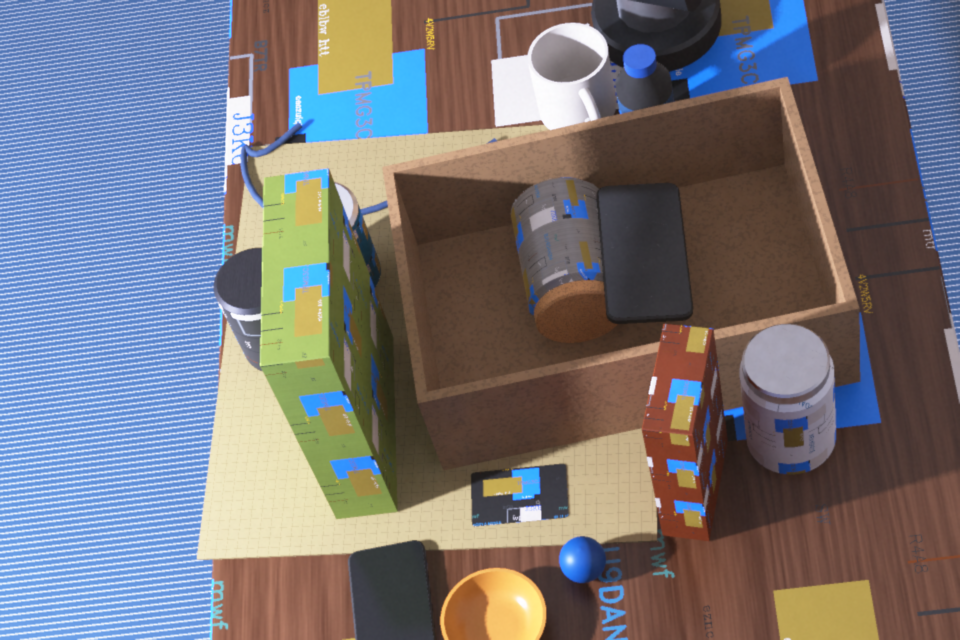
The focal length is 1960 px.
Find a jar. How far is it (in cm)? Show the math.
Location: (788, 398)
Opposite edges: (742, 401), (834, 396)
Apparent size = sqrt((834 - 742)^2 + (401 - 396)^2) = 92 px
Real size ≈ 7.6 cm
Distance = focal length * real size / apparent size = 1960 * 7.6 / 92 = 161.9 cm
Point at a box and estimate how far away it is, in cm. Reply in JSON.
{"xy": [685, 431], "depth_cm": 153.2}
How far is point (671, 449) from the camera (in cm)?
155.7
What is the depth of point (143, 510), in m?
2.61
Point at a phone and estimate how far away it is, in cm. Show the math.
Location: (644, 253)
Opposite edges: (601, 256), (686, 249)
Apparent size = sqrt((686 - 601)^2 + (256 - 249)^2) = 85 px
Real size ≈ 7.6 cm
Distance = focal length * real size / apparent size = 1960 * 7.6 / 85 = 175.2 cm
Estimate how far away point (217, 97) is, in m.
2.99
